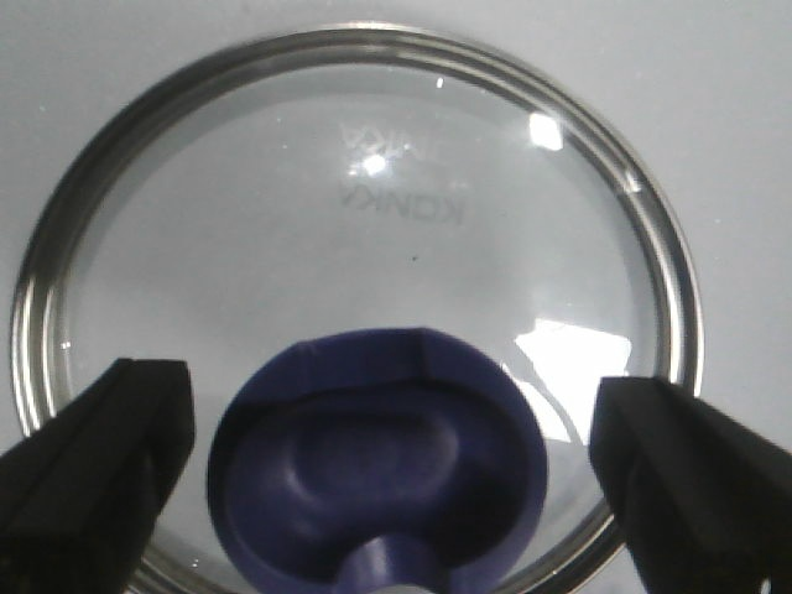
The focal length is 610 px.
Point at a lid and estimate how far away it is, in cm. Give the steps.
Location: (339, 180)
Edge pixels: (14, 312), (696, 306)
Size in pixels = √((696 − 14)² + (312 − 306)²) = 682 px
True size ≈ 17.7 cm
Distance from the camera = focal length × true size / size in pixels = 610 × 17.7 / 682 = 15.8 cm
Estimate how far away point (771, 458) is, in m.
0.075
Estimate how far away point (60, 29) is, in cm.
14.4
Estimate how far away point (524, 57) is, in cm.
15.1
